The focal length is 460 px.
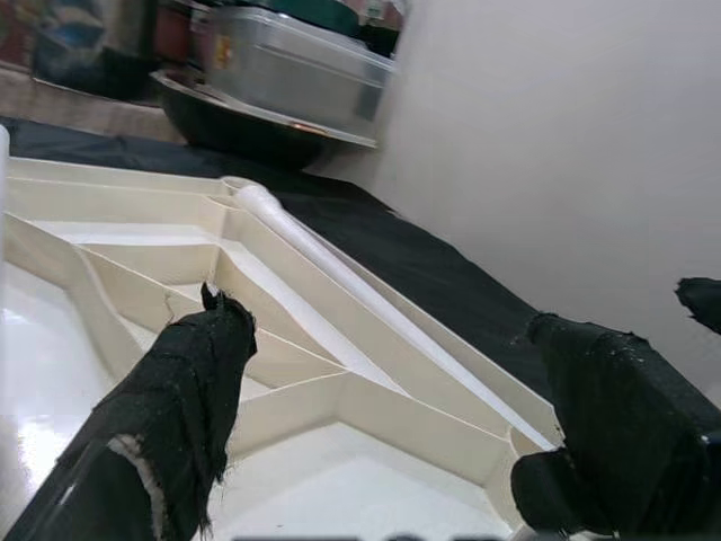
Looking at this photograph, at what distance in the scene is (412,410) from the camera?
25.9cm

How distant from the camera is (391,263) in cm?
56.7

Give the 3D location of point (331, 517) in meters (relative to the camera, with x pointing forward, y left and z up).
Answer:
(0.213, 0.017, -0.115)

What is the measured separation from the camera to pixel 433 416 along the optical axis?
0.257 m

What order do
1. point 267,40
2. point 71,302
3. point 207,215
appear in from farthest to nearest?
point 267,40
point 207,215
point 71,302

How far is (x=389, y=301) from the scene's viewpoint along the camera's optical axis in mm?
387

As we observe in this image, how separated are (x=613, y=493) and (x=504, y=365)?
347mm

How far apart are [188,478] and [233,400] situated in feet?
0.064

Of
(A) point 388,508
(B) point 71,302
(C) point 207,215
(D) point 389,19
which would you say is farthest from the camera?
(D) point 389,19

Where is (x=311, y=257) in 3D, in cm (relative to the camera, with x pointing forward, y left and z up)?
(42.6, 5.2, 1.1)

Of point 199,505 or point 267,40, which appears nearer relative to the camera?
point 199,505

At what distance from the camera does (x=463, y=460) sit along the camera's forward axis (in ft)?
0.835

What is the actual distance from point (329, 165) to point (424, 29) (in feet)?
1.030

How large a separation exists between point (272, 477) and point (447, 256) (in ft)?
1.658

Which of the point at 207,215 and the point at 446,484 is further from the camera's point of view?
the point at 207,215

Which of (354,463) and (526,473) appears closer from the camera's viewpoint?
(526,473)

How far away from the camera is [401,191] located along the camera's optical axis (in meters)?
0.838

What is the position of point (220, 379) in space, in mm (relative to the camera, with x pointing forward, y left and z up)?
(81, 26, -19)

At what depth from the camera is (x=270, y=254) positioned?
0.436 m

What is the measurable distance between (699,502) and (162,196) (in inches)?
18.30

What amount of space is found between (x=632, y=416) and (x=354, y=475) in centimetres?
19.3

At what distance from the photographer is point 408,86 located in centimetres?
83.6

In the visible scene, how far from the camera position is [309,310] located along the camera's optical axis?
0.383m
